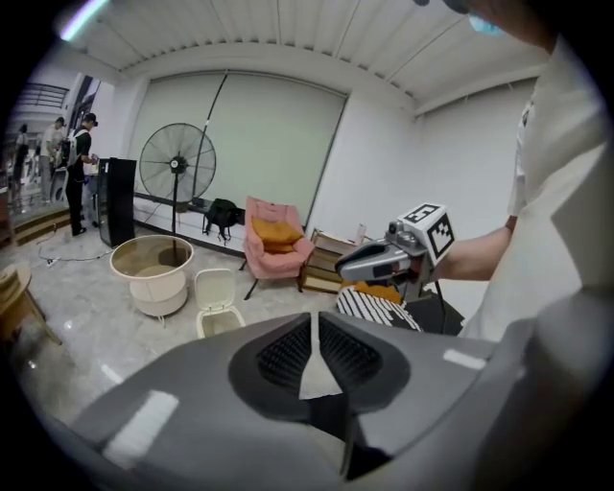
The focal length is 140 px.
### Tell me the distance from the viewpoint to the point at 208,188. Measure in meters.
1.715 meters or so.

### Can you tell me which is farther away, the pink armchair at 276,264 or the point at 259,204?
The more distant is the point at 259,204.

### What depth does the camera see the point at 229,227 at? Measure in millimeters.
I'd say 1787 millimeters.

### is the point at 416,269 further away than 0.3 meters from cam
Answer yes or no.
No.

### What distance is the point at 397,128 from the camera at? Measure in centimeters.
About 148.9 centimeters.

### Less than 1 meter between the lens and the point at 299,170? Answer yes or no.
No.

